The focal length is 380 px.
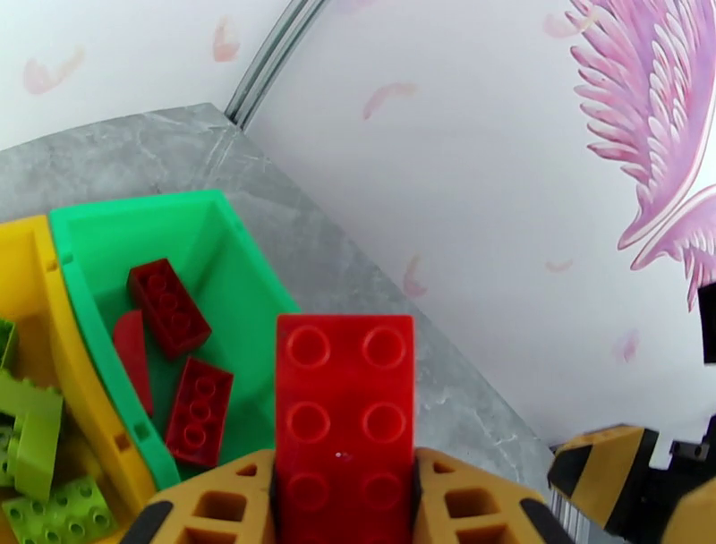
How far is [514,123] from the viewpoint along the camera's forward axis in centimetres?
36.8

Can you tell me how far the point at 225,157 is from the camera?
395 millimetres

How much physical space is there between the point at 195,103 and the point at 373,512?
492 millimetres

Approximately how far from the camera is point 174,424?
180mm

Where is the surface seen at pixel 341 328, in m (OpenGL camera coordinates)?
(-0.001, -0.011, -0.082)

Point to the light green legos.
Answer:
[36,438]

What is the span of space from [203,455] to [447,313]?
1.293ft

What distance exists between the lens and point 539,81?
1.093 feet

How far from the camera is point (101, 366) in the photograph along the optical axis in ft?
0.409

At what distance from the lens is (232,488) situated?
0.222 feet

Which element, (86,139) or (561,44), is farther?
(561,44)

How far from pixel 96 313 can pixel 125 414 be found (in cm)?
4.7

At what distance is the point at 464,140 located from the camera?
40.2cm

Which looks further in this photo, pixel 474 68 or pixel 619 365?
pixel 619 365

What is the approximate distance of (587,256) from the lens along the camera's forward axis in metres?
0.390

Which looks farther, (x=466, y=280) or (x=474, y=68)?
(x=466, y=280)

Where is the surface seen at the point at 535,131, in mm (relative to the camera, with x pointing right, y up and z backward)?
(215, 169, -361)

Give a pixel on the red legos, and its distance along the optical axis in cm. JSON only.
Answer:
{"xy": [168, 306], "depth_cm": 22.6}
